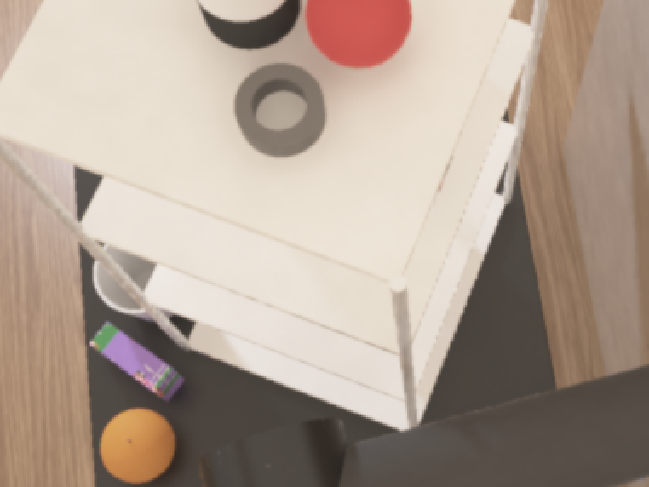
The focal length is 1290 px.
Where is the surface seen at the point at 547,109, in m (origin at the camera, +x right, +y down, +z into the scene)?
(0.398, -0.239, 2.277)

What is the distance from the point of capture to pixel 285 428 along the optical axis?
0.885 meters

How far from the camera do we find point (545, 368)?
1401 mm

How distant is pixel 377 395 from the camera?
139.8 cm

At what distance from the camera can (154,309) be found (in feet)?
4.093

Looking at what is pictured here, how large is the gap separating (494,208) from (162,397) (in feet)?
1.364

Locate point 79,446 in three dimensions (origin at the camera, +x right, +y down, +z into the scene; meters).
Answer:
(-0.398, 0.332, 2.184)

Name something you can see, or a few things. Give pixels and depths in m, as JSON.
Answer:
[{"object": "box", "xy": [137, 361], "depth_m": 1.373}]

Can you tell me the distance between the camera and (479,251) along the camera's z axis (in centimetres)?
143.2

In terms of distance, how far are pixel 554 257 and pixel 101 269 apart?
3.400 ft

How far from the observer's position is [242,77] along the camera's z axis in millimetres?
778

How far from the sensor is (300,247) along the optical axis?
750 mm

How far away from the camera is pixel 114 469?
1.355 m
